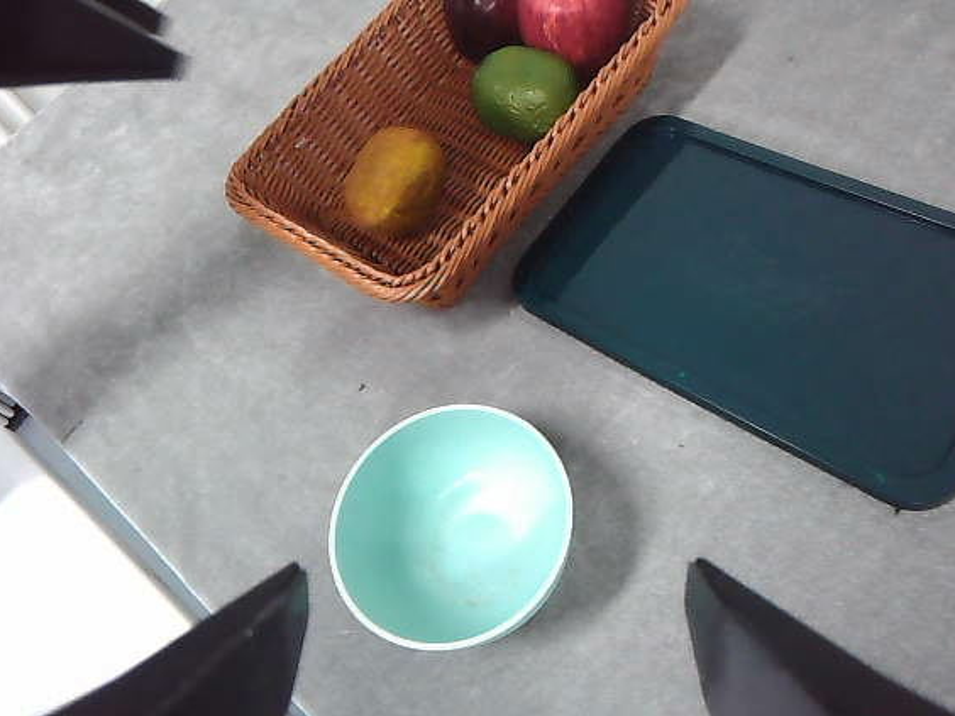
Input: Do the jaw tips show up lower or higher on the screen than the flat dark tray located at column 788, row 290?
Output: lower
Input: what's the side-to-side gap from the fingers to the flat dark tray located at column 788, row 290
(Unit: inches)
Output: 6.4 inches right
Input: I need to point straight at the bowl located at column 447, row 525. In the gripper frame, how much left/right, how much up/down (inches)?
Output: 1.0 inches left; 5.4 inches down
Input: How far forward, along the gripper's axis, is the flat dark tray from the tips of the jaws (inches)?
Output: 12.2 inches
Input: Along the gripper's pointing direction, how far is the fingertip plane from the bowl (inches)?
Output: 10.0 inches
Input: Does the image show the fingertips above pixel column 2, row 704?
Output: yes
